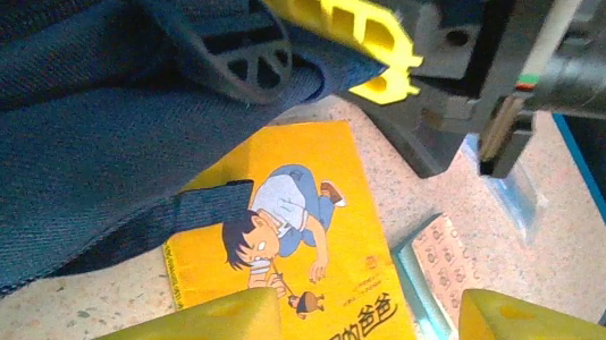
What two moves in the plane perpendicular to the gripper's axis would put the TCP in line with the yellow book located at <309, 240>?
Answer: left: 1.5 in / down: 4.3 in
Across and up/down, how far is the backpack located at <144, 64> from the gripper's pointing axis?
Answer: left: 2.1 in / up: 1.7 in
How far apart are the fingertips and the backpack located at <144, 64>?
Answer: 3.0 in
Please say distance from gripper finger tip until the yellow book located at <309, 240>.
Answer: 7.7 in
